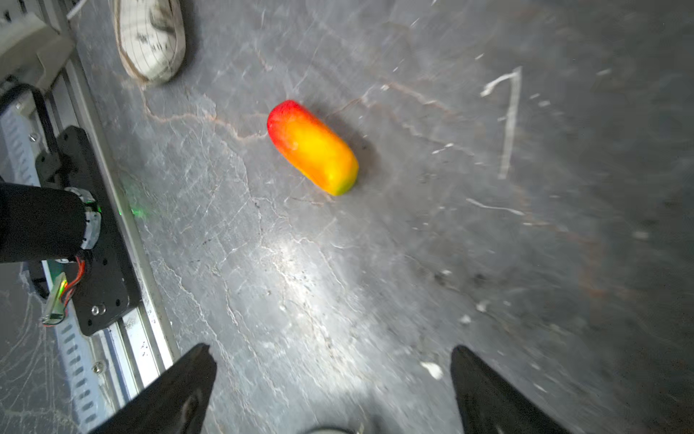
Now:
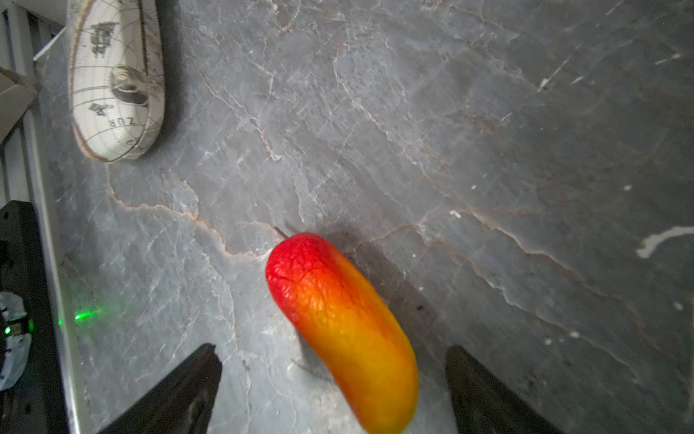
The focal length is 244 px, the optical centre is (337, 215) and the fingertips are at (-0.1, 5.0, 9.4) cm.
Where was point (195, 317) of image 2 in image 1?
[220, 183]
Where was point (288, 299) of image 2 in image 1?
[281, 134]
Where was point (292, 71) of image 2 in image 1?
[277, 6]
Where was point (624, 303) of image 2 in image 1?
[475, 122]
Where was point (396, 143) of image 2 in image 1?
[348, 48]
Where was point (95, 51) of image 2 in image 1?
out of view
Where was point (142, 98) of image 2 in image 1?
[171, 31]
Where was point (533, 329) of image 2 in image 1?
[428, 147]
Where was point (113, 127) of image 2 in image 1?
[154, 50]
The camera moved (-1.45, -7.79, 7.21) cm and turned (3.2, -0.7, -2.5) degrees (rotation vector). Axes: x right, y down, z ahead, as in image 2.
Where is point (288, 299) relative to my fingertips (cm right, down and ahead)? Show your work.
In image 1: (281, 134)
Lens distortion: small, but non-square pixels can throw off triangulation
Depth by eye: about 10.1 cm
Right of the camera: about -2.0 cm
Down from the camera: about 3.3 cm
Offset = (right, down, depth) - fingertips = (-2.0, 3.3, 10.1) - (-0.1, 5.0, 9.4) = (-1.9, -1.7, 0.7) cm
If I closed now, would that point be between the fingertips? maybe
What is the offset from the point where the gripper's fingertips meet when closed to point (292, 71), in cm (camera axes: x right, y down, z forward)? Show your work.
In image 1: (277, 6)
Lens distortion: small, but non-square pixels can throw off triangulation
Depth by eye: about 15.2 cm
Right of the camera: about -2.8 cm
Down from the camera: about -8.4 cm
Offset = (right, down, depth) - fingertips = (-2.8, -8.4, 15.2) - (-0.1, 5.0, 9.4) = (-2.7, -13.4, 5.8) cm
If I closed now, would that point be between the fingertips? no
